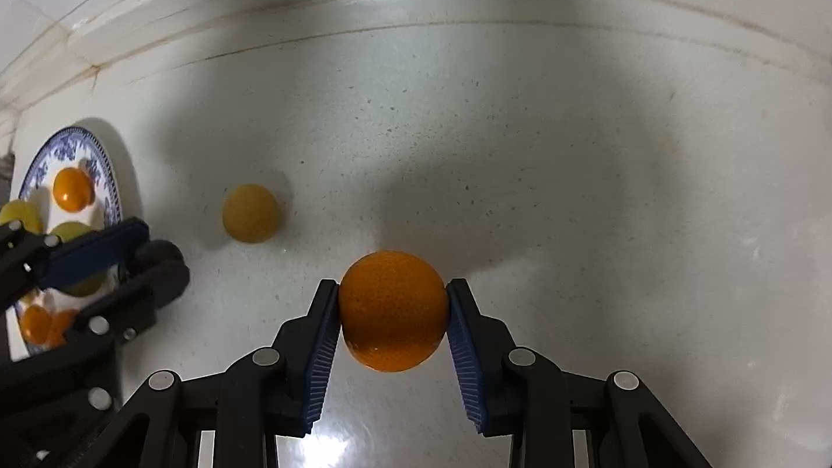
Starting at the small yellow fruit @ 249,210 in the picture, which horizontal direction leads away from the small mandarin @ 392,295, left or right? Left.
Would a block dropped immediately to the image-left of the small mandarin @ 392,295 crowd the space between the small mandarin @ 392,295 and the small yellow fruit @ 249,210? Yes.
